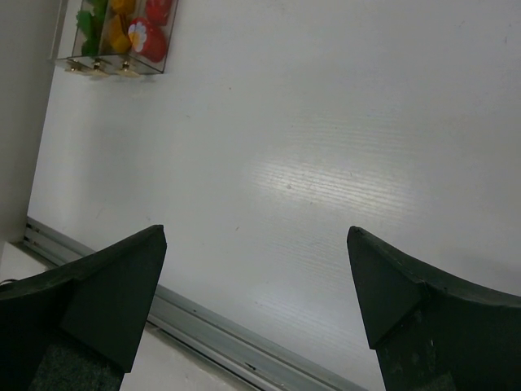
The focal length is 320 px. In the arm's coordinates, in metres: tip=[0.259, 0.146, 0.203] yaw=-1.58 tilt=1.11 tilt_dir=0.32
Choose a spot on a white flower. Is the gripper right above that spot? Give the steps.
White flower: at (140, 35)
Spot straight below the gripper: (367, 237)
Offset right in the picture ≈ -0.304 m
Offset up in the picture ≈ 0.291 m
Picture right, in the arm's axes = (cos(yaw), sin(yaw)) = (cos(-1.58), sin(-1.58)) = (-0.009, -1.000)
Picture up, in the arm's axes = (-sin(yaw), cos(yaw)) = (1.000, -0.009)
Move = offset right × picture right + offset up × picture up = -0.304 × (-0.009, -1.000) + 0.291 × (1.000, -0.009) = (0.294, 0.301) m
Target = tip + move = (0.259, 0.146) + (0.294, 0.301) = (0.553, 0.447) m
Length of the move = √(0.294² + 0.301²) = 0.421 m
Lined up (within 0.02 m)? 0.421 ≥ 0.02, so no
